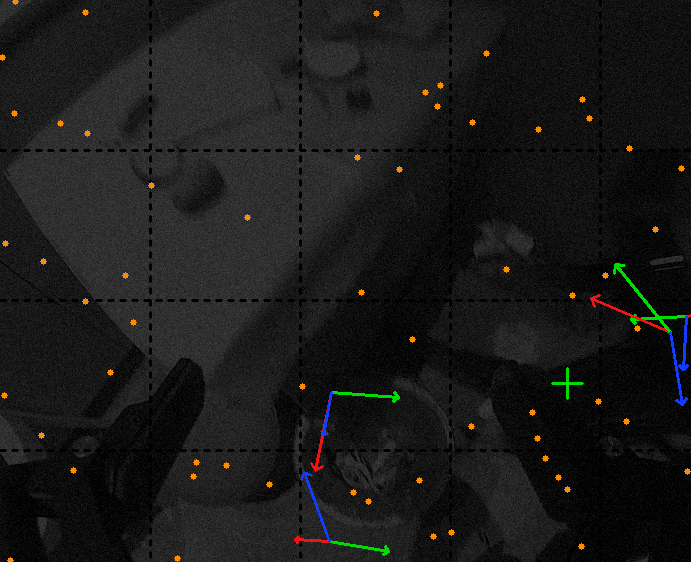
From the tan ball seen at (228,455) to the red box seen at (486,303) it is 57.9 centimetres.
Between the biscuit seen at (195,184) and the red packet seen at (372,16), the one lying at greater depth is the red packet.
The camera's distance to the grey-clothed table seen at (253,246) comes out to 26.7 centimetres.
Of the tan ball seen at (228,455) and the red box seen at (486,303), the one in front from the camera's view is the tan ball.
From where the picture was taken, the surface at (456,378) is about 90.4 centimetres away.
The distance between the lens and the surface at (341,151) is 30.3 centimetres.
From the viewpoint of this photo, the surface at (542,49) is 49.9 centimetres away.
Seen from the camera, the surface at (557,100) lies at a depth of 56.0 centimetres.
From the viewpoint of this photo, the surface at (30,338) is 55.9 centimetres away.
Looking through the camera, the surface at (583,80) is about 49.3 centimetres away.
